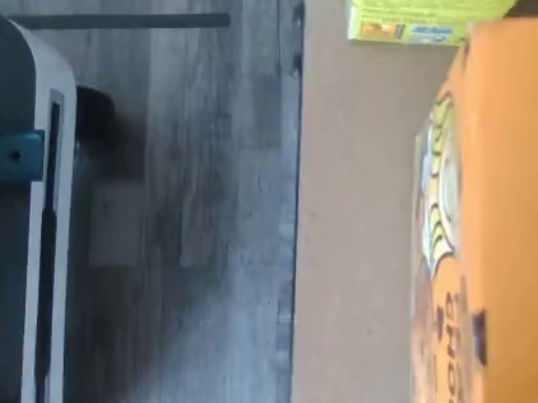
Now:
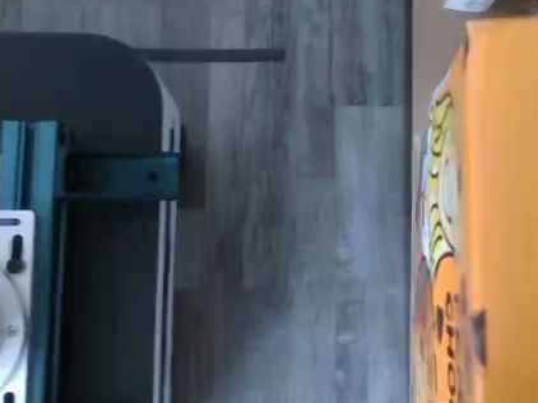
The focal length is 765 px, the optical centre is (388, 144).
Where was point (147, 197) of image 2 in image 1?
[14, 177]
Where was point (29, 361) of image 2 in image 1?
out of view
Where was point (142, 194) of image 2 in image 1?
[7, 175]
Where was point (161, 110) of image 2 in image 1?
[33, 83]
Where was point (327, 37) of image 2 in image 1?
[274, 1]
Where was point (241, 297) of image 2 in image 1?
[180, 274]
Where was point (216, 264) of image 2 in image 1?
[154, 239]
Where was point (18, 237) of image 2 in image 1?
out of view
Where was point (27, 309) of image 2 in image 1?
out of view
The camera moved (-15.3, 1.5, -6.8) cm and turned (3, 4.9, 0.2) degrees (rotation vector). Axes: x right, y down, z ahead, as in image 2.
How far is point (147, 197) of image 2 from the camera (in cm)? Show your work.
Same point in image 1: (14, 177)
Lens distortion: small
Without the rotation = (14, 177) rotated by (-3, -4.9, -0.2) degrees = (-72, 221)
Parallax in x = -72 - 147 = -219 px
Pixels from centre = -72 - 388 = -460 px
Depth = (focal length * move right - pixels from centre * move ahead) / parallax = (765 * (-15.3) - (-460) * (-6.8)) / (-219) = (-11704.5 - 3128) / (-219) = -14832.5 / (-219) = 67.7 cm
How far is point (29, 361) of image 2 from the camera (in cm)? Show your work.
Same point in image 1: out of view, so can't triangulate
Depth ~ 60.2 cm
